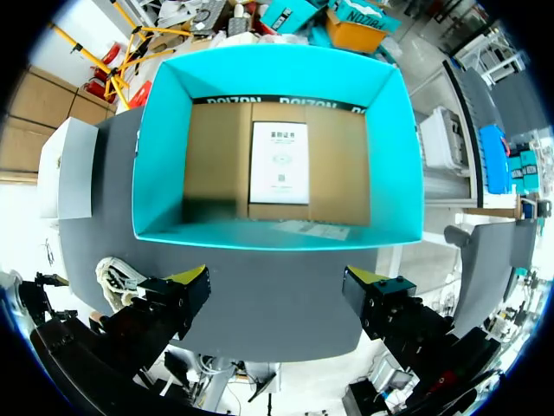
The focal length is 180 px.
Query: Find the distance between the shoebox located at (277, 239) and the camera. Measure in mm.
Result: 219mm.
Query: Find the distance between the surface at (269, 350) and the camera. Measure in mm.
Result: 355mm.
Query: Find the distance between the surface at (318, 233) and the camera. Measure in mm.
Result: 251mm.
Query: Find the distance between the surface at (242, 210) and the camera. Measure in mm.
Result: 346mm.
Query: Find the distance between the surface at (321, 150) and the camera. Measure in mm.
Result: 345mm.
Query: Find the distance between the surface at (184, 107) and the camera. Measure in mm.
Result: 301mm.
